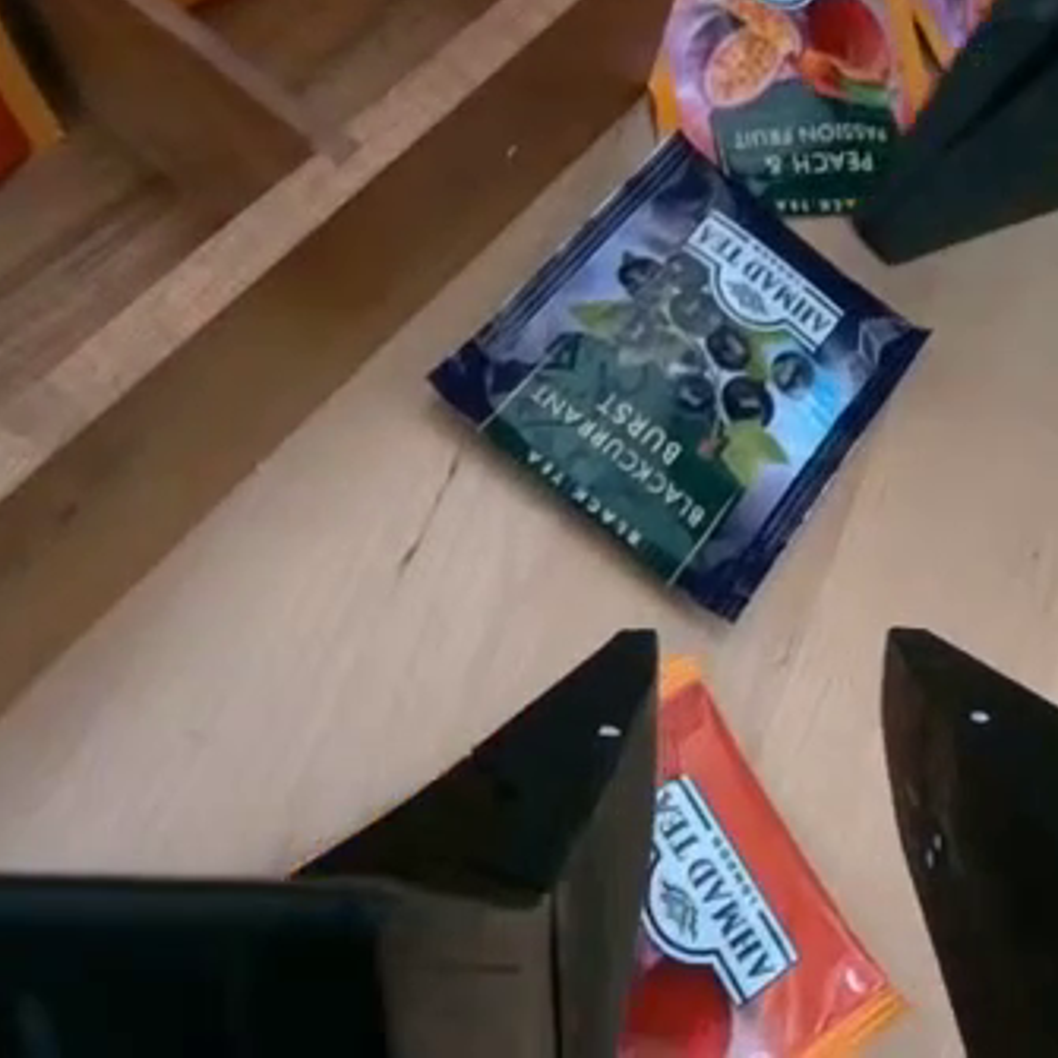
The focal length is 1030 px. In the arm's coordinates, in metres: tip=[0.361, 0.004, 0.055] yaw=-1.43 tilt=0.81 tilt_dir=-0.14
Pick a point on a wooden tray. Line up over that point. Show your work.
Wooden tray: at (260, 270)
Where the gripper would land: (615, 761)
Error right in the image ≈ -0.057 m
Error up in the image ≈ 0.048 m
Image right, in the arm's axes = (cos(yaw), sin(yaw)) = (cos(-1.43), sin(-1.43)) = (0.140, -0.990)
Image up, in the arm's axes = (-sin(yaw), cos(yaw)) = (0.990, 0.140)
Move = error right · image right + error up · image up = -0.057 · (0.140, -0.990) + 0.048 · (0.990, 0.140) = (0.040, 0.063) m
Goal = tip + move = (0.361, 0.004) + (0.040, 0.063) = (0.401, 0.067) m
Length of the move = √(0.040² + 0.063²) = 0.075 m
Lined up to begin with (within 0.02 m)? 0.075 ≥ 0.02, so no
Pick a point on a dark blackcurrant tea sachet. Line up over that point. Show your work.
Dark blackcurrant tea sachet: at (683, 396)
Where the gripper would land: (615, 761)
Error right in the image ≈ 0.010 m
Error up in the image ≈ 0.063 m
Image right, in the arm's axes = (cos(yaw), sin(yaw)) = (cos(-1.43), sin(-1.43)) = (0.140, -0.990)
Image up, in the arm's axes = (-sin(yaw), cos(yaw)) = (0.990, 0.140)
Move = error right · image right + error up · image up = 0.010 · (0.140, -0.990) + 0.063 · (0.990, 0.140) = (0.064, -0.001) m
Goal = tip + move = (0.361, 0.004) + (0.064, -0.001) = (0.425, 0.003) m
Length of the move = √(0.064² + (-0.001)²) = 0.064 m
Lined up to begin with (within 0.02 m)? 0.064 ≥ 0.02, so no
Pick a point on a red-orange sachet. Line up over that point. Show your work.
Red-orange sachet: at (721, 904)
Where the gripper would land: (615, 761)
Error right in the image ≈ 0.016 m
Error up in the image ≈ -0.020 m
Image right, in the arm's axes = (cos(yaw), sin(yaw)) = (cos(-1.43), sin(-1.43)) = (0.140, -0.990)
Image up, in the arm's axes = (-sin(yaw), cos(yaw)) = (0.990, 0.140)
Move = error right · image right + error up · image up = 0.016 · (0.140, -0.990) + (-0.020) · (0.990, 0.140) = (-0.018, -0.019) m
Goal = tip + move = (0.361, 0.004) + (-0.018, -0.019) = (0.343, -0.015) m
Length of the move = √((-0.018)² + (-0.019)²) = 0.026 m
Lined up to begin with (within 0.02 m)? 0.026 ≥ 0.02, so no
